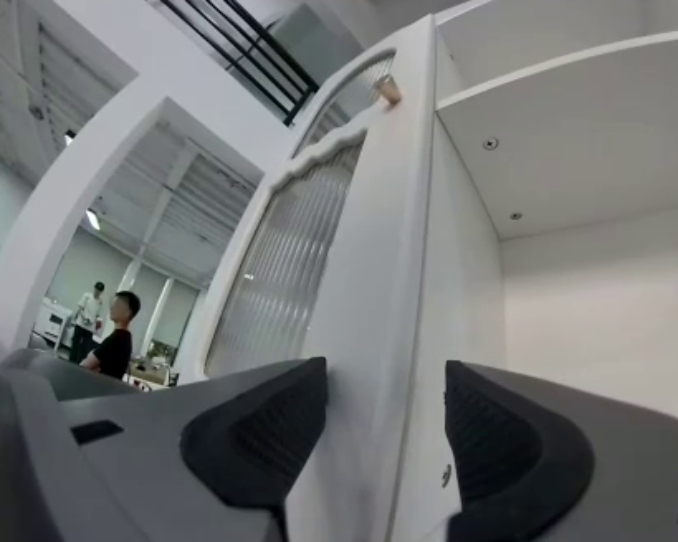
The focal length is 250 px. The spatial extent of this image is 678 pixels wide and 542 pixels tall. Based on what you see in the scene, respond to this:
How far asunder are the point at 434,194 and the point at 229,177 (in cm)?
229.9

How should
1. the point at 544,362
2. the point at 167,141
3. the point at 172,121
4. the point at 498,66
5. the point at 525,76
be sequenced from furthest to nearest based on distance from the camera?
the point at 167,141 > the point at 172,121 > the point at 498,66 > the point at 544,362 > the point at 525,76

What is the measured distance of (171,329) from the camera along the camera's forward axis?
5.918 meters

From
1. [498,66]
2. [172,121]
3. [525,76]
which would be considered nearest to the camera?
[525,76]

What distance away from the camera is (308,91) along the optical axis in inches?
80.80

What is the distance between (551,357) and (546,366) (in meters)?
0.011

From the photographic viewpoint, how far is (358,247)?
147 millimetres

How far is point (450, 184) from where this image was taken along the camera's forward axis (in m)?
0.181

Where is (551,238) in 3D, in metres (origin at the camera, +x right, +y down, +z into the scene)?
(0.291, -0.038, 0.267)

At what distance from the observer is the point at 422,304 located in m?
0.121

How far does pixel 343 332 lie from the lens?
5.03 inches

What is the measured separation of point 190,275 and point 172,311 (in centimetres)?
129.5

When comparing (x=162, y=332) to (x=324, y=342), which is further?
(x=162, y=332)

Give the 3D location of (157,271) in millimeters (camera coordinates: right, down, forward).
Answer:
(-4480, 120, 5731)

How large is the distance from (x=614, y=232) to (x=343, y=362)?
369 mm

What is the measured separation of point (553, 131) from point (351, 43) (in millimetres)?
3792

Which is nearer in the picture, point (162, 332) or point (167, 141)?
point (167, 141)

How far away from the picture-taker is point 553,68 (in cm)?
10.8

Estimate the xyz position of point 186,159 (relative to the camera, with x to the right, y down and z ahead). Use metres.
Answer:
(-1.262, -0.850, 1.793)

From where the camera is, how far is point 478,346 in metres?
0.182

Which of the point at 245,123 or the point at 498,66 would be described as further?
the point at 245,123

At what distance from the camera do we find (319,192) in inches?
9.73

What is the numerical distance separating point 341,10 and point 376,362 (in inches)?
161.07
